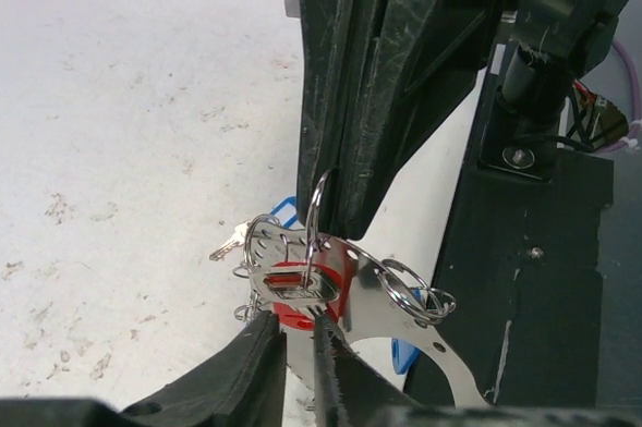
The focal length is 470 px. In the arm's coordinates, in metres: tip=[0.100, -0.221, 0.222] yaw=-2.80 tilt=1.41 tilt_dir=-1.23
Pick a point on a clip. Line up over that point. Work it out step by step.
Clip: pixel (300, 285)
Spot straight below the gripper: (296, 323)
Error right in the picture ≈ 0.002 m
Error up in the picture ≈ 0.008 m
Picture right, in the arm's axes = (cos(yaw), sin(yaw)) = (cos(-2.80), sin(-2.80)) = (-0.942, -0.335)
Picture up, in the arm's axes = (-sin(yaw), cos(yaw)) = (0.335, -0.942)
Move = error right × picture right + error up × picture up = 0.002 × (-0.942, -0.335) + 0.008 × (0.335, -0.942) = (0.001, -0.008) m
New position = tip + move = (0.100, -0.221) + (0.001, -0.008) = (0.101, -0.229) m
Distance to move = √(0.001² + (-0.008)²) = 0.008 m
Lined up before the move (within 0.02 m)? 0.008 < 0.02, so yes
